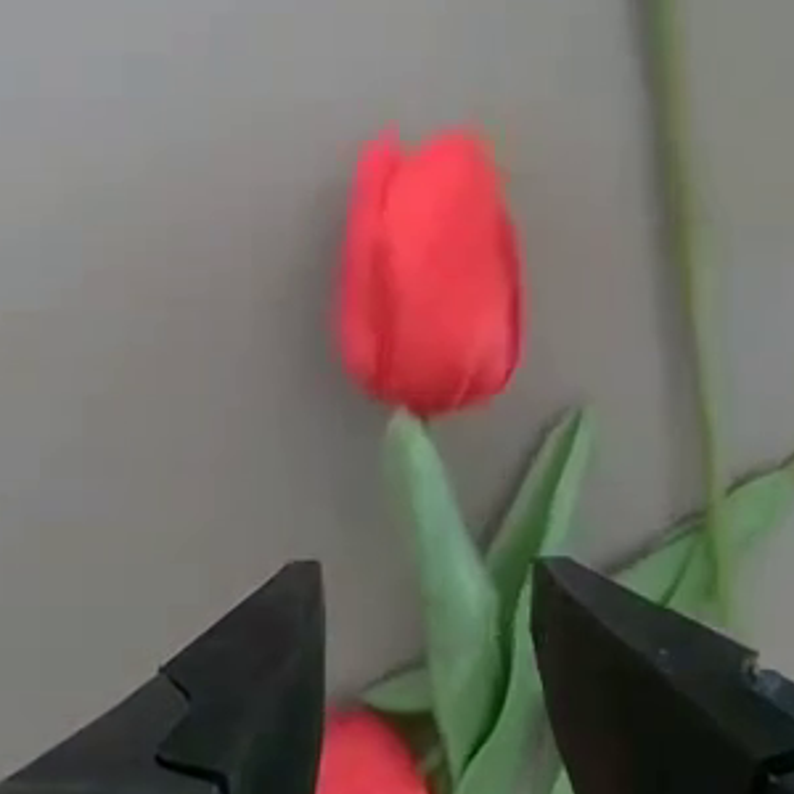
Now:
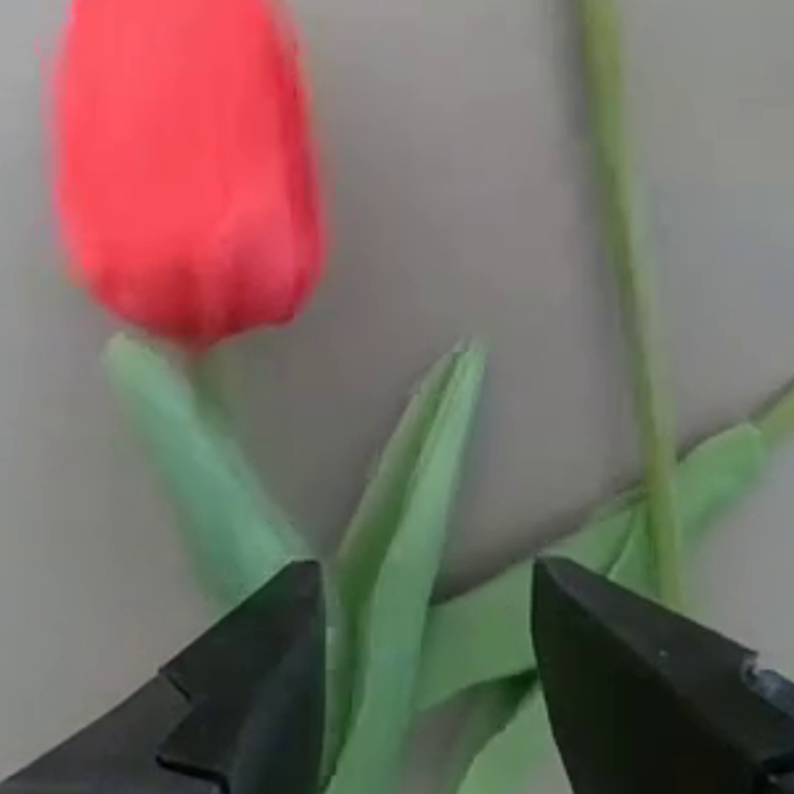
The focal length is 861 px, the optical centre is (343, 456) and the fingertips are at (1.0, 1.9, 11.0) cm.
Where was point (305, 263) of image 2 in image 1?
[510, 361]
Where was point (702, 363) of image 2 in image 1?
[748, 422]
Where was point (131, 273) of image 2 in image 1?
[395, 370]
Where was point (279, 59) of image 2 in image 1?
[506, 231]
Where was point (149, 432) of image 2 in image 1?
[407, 486]
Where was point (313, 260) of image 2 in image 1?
[514, 359]
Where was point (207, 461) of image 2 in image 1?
[446, 506]
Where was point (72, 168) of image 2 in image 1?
[362, 298]
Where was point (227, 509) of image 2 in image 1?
[449, 542]
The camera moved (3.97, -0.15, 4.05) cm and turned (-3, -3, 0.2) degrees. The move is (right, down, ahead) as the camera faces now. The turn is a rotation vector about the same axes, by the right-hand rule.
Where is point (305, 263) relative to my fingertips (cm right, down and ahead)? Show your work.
Match in image 1: (510, 361)
Lens distortion: small
Without the rotation = (510, 361) rotated by (3, 3, -0.2) degrees = (558, 313)
Shift in x = 558 − 305 = 253 px
Pixels from centre = 558 − 343 = 215 px
Depth = (focal length × move right − pixels from centre × move ahead) / shift = (861 × 3.97 − 215 × 4.05) / 253 = (3418.17 − 870.75) / 253 = 2547.42 / 253 = 10.1 cm
Right of the camera = (x − centre x) × depth / focal length = (305 − 343) × 10.1 / 861 = -0.4 cm
Down from the camera = (y − centre y) × depth / focal length = (263 − 456) × 10.1 / 861 = -2.3 cm
From the fingertips = (right, down, depth) − fingertips = (-0.4, -2.3, 10.1) − (1.0, 1.9, 11.0) = (-1.4, -4.2, -0.9) cm
Between the fingers? no
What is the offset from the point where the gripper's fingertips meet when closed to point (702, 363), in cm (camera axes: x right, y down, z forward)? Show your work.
Match in image 1: (748, 422)
Lens distortion: small
Without the rotation = (748, 422) rotated by (3, 3, -0.2) degrees = (806, 374)
Shift in x = 806 − 702 = 104 px
Pixels from centre = 806 − 343 = 463 px
Depth = (focal length × move right − pixels from centre × move ahead) / shift = (861 × 3.97 − 463 × 4.05) / 104 = (3418.17 − 1875.15) / 104 = 1543.02 / 104 = 14.8 cm
Right of the camera = (x − centre x) × depth / focal length = (702 − 343) × 14.8 / 861 = 6.2 cm
Down from the camera = (y − centre y) × depth / focal length = (363 − 456) × 14.8 / 861 = -1.6 cm
From the fingertips = (right, down, depth) − fingertips = (6.2, -1.6, 14.8) − (1.0, 1.9, 11.0) = (5.2, -3.5, 3.8) cm
Between the fingers? no
